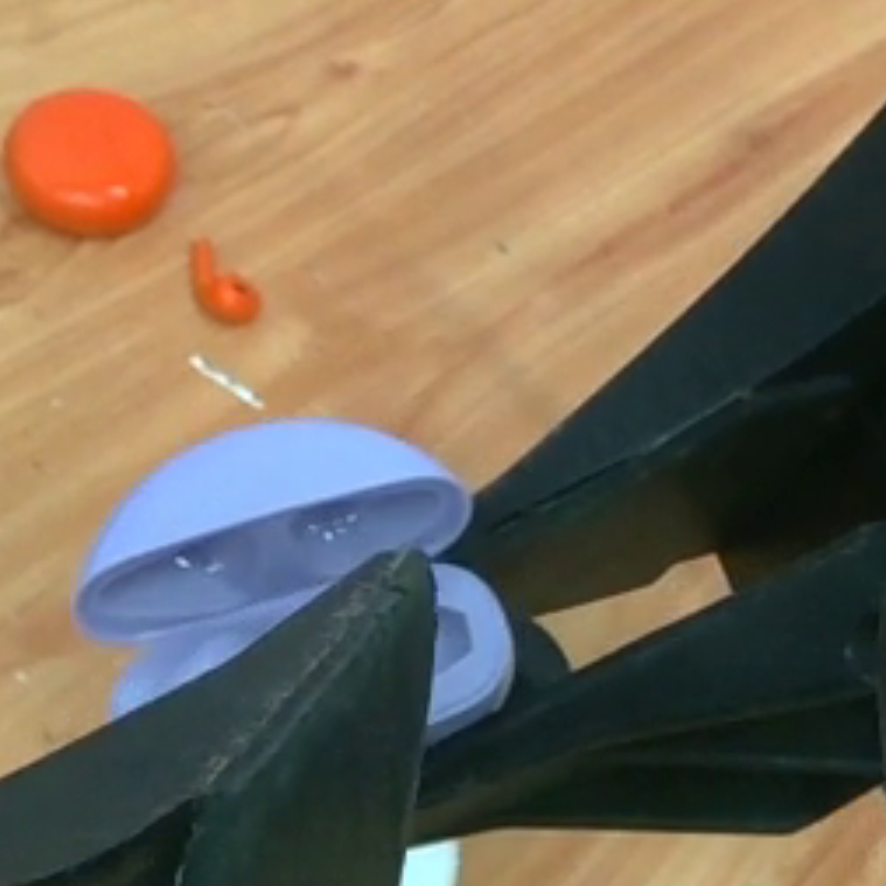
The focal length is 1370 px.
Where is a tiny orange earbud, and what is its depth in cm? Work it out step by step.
Pixel: (225, 285)
Edges: (191, 261), (250, 320)
Apparent size = √((250 − 191)² + (320 − 261)²) = 83 px
True size ≈ 2.7 cm
Depth = focal length × true size ÷ apparent size = 1370 × 2.7 ÷ 83 = 44.6 cm
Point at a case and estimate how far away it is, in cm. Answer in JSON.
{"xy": [264, 541], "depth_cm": 15.8}
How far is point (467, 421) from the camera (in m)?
0.43
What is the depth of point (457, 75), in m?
0.50
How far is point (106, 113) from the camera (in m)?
0.42
